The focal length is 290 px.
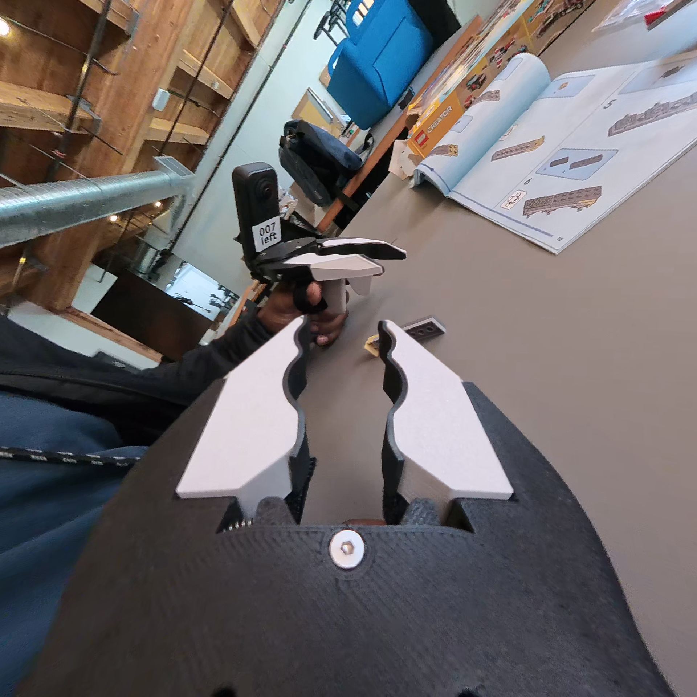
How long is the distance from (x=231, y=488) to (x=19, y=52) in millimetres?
4934

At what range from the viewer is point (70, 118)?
2887mm

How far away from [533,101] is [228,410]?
15.12 inches

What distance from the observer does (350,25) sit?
1062 millimetres

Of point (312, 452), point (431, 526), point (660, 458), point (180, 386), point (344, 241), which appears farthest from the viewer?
point (180, 386)

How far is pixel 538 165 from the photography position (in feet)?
0.75

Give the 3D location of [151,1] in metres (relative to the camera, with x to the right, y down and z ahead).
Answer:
(-2.185, -3.849, 3.245)

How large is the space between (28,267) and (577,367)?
5997mm

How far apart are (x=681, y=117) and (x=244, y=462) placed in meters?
0.27

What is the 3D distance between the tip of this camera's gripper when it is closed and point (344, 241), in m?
0.18

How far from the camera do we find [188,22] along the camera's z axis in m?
3.40

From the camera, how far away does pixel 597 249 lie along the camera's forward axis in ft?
0.51

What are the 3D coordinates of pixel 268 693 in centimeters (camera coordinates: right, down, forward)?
(-1.0, 4.4, 3.7)

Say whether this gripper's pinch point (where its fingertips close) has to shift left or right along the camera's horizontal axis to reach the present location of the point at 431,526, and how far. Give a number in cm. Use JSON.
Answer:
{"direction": "right", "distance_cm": 1.8}

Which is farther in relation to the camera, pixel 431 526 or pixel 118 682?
pixel 431 526

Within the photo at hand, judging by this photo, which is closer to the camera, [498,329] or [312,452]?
[498,329]

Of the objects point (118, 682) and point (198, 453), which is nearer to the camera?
point (118, 682)

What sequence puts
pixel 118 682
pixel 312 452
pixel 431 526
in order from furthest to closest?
pixel 312 452, pixel 431 526, pixel 118 682

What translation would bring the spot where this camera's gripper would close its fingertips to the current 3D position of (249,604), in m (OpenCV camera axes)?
(-0.013, 0.053, -0.109)

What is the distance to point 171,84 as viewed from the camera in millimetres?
4561

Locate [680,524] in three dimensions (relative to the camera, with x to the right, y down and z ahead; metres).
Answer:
(0.098, 0.052, 0.086)

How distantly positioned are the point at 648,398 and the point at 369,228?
1.541ft

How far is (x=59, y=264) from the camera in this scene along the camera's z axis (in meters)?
4.45

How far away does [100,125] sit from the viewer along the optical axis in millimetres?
3740

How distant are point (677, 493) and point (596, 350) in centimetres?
5.9

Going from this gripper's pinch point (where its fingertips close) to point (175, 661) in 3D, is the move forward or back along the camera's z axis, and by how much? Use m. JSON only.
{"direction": "back", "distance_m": 0.114}

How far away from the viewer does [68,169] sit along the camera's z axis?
3.68 m
